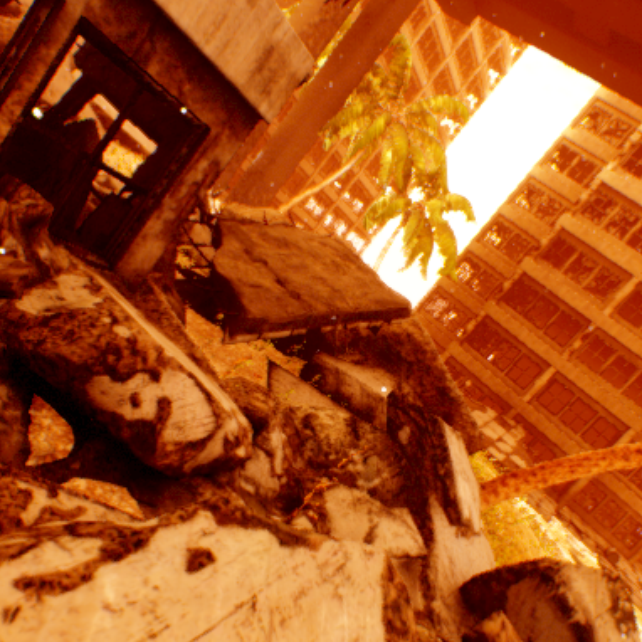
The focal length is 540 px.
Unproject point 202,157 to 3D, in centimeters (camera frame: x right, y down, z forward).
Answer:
(-104, -142, 515)

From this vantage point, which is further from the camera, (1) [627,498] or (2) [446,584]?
(1) [627,498]

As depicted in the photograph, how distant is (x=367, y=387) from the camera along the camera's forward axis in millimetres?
8345

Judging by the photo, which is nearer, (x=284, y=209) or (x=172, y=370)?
(x=172, y=370)

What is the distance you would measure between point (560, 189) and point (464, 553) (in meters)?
34.2

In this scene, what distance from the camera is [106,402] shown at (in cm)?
318

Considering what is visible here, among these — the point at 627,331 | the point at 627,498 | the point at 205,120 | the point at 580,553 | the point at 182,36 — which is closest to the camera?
the point at 182,36

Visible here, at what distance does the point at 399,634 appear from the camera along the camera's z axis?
1.92 metres

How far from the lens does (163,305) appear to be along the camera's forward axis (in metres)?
5.36

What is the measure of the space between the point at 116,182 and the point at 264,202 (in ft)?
51.6

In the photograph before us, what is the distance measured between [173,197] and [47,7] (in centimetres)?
171

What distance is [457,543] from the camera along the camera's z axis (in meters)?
5.17

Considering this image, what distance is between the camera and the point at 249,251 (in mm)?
8255

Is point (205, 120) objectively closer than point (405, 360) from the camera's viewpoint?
Yes

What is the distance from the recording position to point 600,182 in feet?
94.7

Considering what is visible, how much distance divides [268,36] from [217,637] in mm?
4482

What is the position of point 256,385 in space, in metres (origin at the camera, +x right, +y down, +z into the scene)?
(-0.70, 0.75, 5.92)

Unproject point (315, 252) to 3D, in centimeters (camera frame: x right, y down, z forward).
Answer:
(-7, -107, 926)

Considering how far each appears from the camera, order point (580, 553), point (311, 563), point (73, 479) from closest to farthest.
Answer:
point (311, 563)
point (73, 479)
point (580, 553)

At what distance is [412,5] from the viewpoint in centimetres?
2463

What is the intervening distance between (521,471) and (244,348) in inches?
191

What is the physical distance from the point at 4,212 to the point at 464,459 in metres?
4.87

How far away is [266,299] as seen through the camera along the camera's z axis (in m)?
7.24
